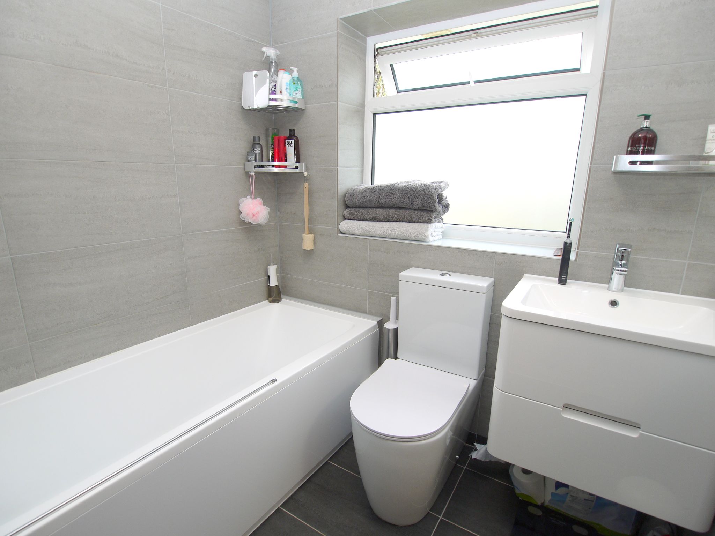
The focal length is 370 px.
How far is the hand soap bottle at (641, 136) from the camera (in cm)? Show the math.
Opposite edges: (648, 114), (637, 164)
Physical span ~ 16.1 cm
Span in the image = sqrt((648 - 637)**2 + (164 - 114)**2) = 51 px
Distance = focal length * physical span / span in the image = 370 * 16.1 / 51 = 116.8 cm
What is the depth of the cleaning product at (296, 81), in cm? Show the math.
Opposite edges: (296, 67), (296, 97)
Physical span ~ 14.9 cm
Span in the image = 97 - 67 = 30 px
Distance = focal length * physical span / span in the image = 370 * 14.9 / 30 = 183.8 cm
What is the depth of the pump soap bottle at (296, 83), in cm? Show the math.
Opposite edges: (296, 67), (296, 97)
Physical span ~ 14.8 cm
Span in the image = 97 - 67 = 30 px
Distance = focal length * physical span / span in the image = 370 * 14.8 / 30 = 182.5 cm
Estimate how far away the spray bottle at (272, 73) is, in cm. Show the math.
Opposite edges: (267, 46), (275, 94)
Physical span ~ 24.4 cm
Span in the image = sqrt((275 - 267)**2 + (94 - 46)**2) = 49 px
Distance = focal length * physical span / span in the image = 370 * 24.4 / 49 = 184.2 cm
